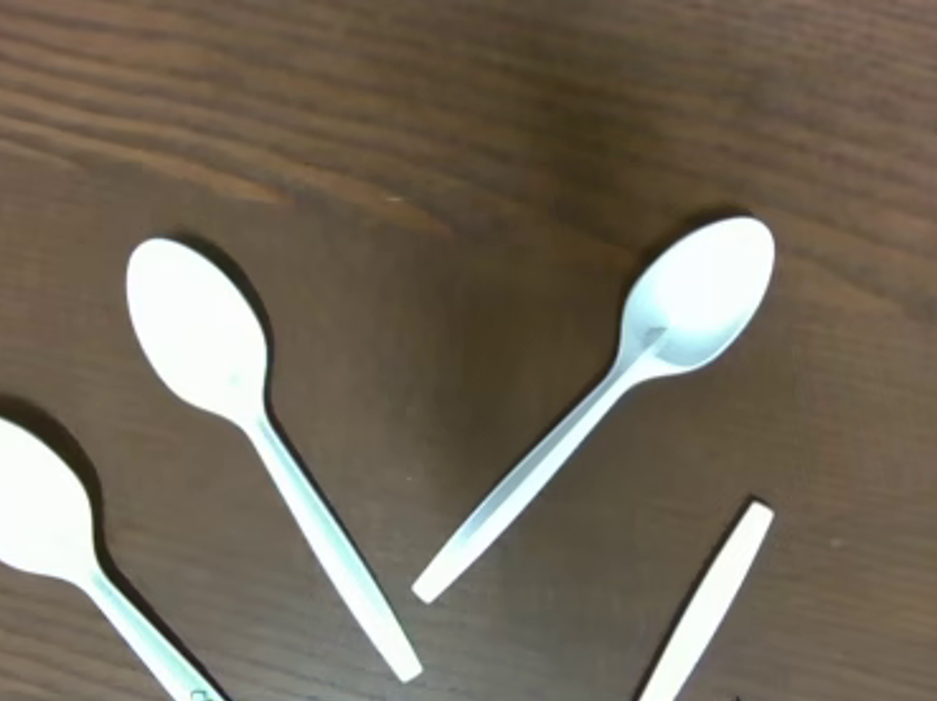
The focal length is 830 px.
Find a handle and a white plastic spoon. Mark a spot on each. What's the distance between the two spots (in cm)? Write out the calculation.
Handle: pixel (328, 542), depth ~ 27.7 cm
White plastic spoon: pixel (702, 288), depth ~ 27.7 cm
Gap across the image ~ 15.1 cm
Depth gap = 27.7 - 27.7 = 0.0 cm
Distance = sqrt(gap across the image**2 + depth gap**2) = sqrt(15.1**2 + 0.0**2) = 15.1 cm
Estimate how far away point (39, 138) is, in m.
0.293
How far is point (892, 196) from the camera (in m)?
0.294
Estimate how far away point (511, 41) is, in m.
0.299
